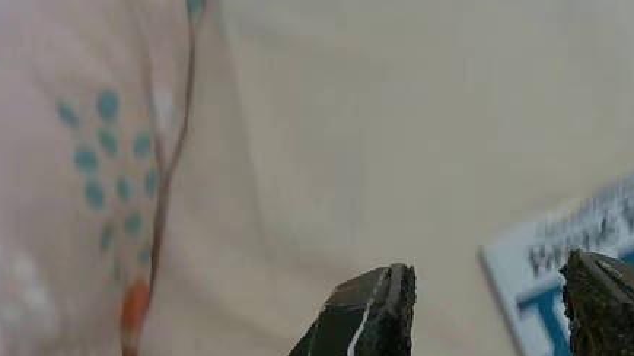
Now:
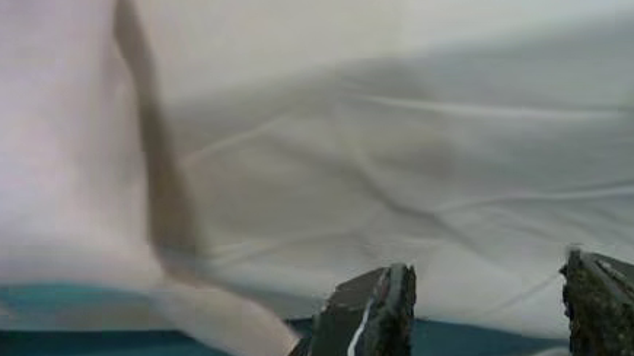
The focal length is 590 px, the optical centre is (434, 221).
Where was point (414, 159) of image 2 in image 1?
out of view
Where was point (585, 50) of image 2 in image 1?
out of view
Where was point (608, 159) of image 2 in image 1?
out of view
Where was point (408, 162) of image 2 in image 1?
out of view
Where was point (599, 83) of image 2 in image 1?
out of view
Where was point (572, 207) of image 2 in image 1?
out of view
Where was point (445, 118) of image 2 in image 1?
out of view
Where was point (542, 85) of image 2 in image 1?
out of view
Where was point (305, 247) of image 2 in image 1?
out of view
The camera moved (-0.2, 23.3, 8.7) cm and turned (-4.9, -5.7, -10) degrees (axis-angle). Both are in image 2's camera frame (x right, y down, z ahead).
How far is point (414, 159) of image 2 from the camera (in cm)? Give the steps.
Same point in image 1: out of view, so can't triangulate
Depth by eye ~ 19.7 cm
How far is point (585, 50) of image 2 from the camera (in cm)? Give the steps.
Same point in image 1: out of view, so can't triangulate
Depth by eye ~ 16.0 cm
